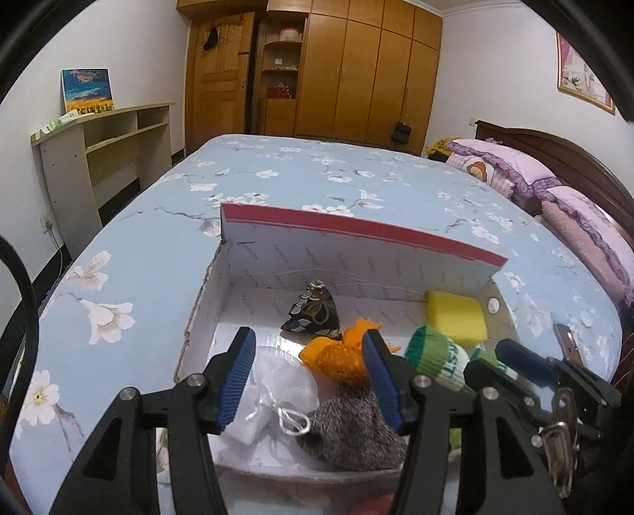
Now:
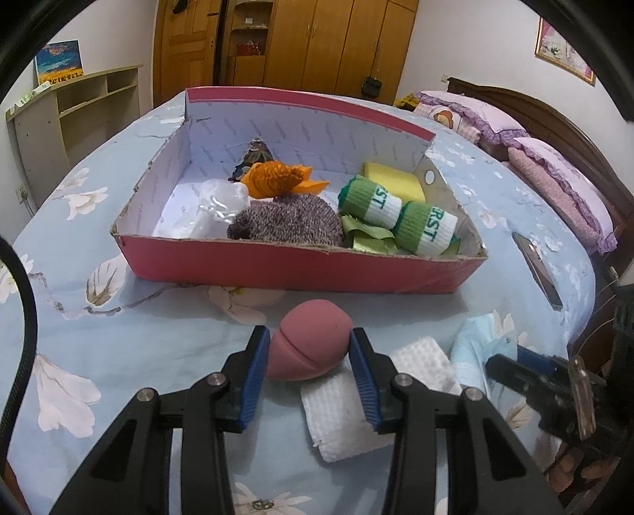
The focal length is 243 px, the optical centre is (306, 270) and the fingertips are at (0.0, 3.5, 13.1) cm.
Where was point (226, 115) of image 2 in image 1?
[276, 241]
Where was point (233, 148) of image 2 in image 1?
[283, 275]
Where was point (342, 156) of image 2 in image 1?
[408, 286]
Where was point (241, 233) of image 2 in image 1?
[314, 442]
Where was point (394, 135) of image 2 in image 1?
[465, 263]
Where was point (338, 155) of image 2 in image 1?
[404, 285]
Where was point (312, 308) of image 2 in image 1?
out of view
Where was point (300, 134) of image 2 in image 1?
[365, 266]
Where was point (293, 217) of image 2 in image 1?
[367, 421]
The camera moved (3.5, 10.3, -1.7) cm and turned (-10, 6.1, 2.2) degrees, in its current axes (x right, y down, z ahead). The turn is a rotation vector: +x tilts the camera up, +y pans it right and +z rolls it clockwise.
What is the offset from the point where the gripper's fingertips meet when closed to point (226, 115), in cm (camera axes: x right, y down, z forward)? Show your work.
Same point in image 1: (276, 241)
Lens distortion: too large to triangulate
Depth by eye ≈ 20.0 cm
Right of the camera ≈ -8.1 cm
Down from the camera ≈ -15.8 cm
From the fingertips = (right, down, depth) - fingertips = (-8.1, -15.8, 20.0) - (0.0, 3.5, 13.1) = (-8.1, -19.3, 6.9) cm
Between the fingers? no
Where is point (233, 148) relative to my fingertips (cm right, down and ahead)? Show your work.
Same point in image 1: (283, 275)
Lens distortion: too large to triangulate
Depth by eye ≈ 23.5 cm
Right of the camera ≈ -8.0 cm
Down from the camera ≈ -13.5 cm
From the fingertips = (right, down, depth) - fingertips = (-8.0, -13.5, 23.5) - (0.0, 3.5, 13.1) = (-8.0, -17.0, 10.4) cm
Between the fingers? no
